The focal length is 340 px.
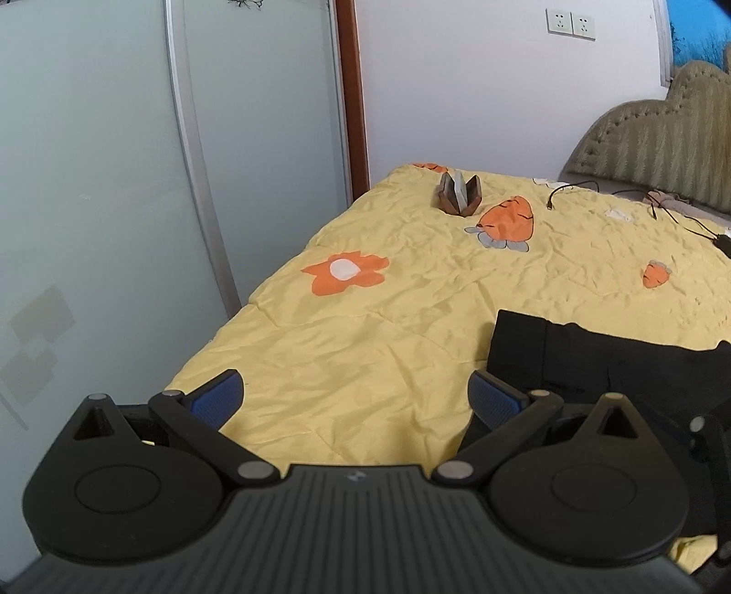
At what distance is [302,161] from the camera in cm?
90.6

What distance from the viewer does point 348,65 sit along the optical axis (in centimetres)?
100.2

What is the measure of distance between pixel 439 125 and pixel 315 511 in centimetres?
121.5

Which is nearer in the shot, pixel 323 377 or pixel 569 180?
pixel 323 377

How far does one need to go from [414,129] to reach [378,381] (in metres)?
1.078

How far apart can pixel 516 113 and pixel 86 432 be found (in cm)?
122.9

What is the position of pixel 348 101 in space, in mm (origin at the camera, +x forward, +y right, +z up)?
(1075, -27, 664)

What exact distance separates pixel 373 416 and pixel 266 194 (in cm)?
66.4

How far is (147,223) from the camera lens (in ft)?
1.463

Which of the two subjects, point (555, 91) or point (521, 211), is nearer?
point (521, 211)

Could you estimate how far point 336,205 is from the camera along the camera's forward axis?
3.810 feet

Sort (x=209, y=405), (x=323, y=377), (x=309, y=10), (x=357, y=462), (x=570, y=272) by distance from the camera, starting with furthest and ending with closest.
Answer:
(x=309, y=10)
(x=570, y=272)
(x=323, y=377)
(x=357, y=462)
(x=209, y=405)

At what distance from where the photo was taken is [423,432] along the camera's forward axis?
0.209 meters

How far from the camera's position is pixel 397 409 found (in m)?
0.225

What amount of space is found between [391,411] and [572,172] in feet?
3.616

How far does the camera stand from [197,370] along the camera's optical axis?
0.271 m

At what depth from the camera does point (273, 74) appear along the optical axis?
0.705m

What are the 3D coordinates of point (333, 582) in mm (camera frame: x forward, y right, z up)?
(34, -3, -40)

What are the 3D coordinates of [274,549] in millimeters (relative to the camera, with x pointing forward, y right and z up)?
(40, -12, -39)

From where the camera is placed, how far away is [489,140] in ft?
3.347

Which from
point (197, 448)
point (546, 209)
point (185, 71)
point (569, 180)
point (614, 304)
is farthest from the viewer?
point (569, 180)

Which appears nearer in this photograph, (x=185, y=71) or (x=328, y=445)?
(x=328, y=445)

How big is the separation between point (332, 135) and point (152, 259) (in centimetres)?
80.1
